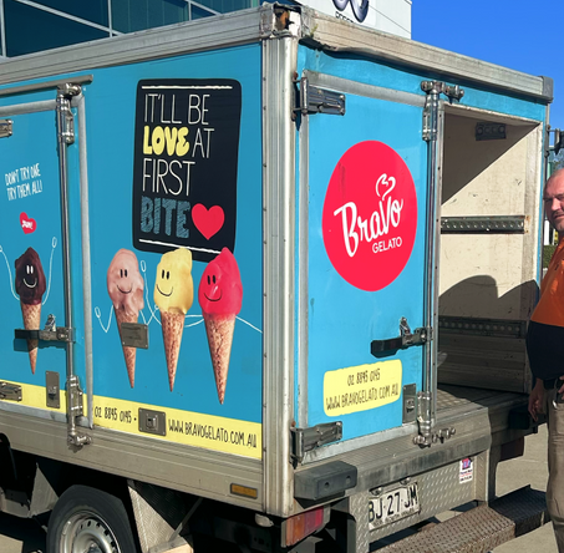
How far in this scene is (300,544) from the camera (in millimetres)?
3513

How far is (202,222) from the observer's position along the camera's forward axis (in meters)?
3.42

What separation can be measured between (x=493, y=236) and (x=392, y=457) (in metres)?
1.96

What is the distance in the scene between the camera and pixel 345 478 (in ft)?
10.7

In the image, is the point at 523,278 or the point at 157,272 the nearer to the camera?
the point at 157,272

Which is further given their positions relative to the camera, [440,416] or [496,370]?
[496,370]

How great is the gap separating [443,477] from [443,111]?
1766 millimetres

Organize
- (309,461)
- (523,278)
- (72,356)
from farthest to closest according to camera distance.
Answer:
(523,278) → (72,356) → (309,461)

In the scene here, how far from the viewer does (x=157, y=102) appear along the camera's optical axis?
11.8 feet

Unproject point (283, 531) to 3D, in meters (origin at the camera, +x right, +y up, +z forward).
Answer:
(0.00, -1.03, 3.27)

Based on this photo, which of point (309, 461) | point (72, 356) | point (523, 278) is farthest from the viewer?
point (523, 278)

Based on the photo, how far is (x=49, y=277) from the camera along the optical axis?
13.5 feet

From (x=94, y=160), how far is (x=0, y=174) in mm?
774

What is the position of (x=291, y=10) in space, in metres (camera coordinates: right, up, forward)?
(0.04, 0.98, 3.15)

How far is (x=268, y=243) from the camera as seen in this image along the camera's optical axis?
3195mm

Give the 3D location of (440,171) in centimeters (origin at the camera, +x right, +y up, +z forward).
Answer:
(73, 48, 387)

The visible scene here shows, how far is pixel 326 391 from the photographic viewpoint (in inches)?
133

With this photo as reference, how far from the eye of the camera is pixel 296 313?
126 inches

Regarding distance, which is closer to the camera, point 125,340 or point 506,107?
point 125,340

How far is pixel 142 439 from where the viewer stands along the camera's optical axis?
3696mm

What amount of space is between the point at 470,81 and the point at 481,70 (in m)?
0.11

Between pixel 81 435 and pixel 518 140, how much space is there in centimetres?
296

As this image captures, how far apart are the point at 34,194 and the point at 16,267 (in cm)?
40
